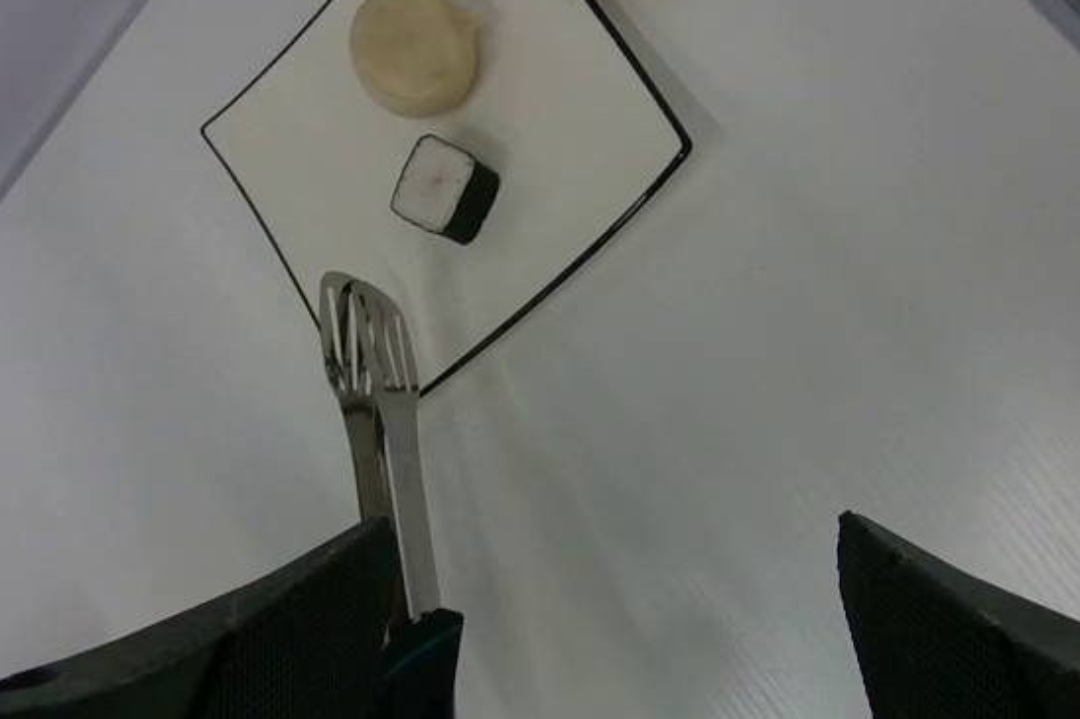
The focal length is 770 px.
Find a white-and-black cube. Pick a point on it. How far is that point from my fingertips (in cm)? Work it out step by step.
Where the fingertips would meet: at (611, 531), depth ≈ 14.9 cm
White-and-black cube: at (444, 188), depth ≈ 36.5 cm
Ahead = object depth - fingertip depth = 36.5 - 14.9 = 21.6 cm
Right of the fingertips ≈ -8.2 cm
Down from the fingertips ≈ -13.3 cm
Total distance = √(ahead² + right² + down²) = √(21.6² + (-8.2)² + (-13.3)²) = 26.7 cm
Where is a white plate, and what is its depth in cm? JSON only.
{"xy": [548, 127], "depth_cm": 37.0}
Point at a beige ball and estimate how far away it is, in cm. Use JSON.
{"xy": [416, 42], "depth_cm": 35.8}
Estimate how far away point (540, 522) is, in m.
0.38
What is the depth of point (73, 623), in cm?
51.1
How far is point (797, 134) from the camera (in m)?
0.33
